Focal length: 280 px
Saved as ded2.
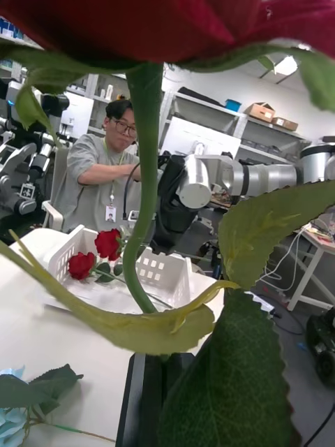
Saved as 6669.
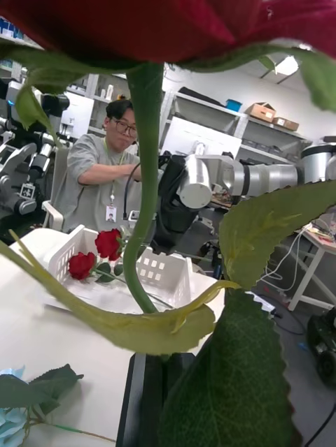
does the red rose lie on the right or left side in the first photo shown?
Left.

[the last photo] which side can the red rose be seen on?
Left.

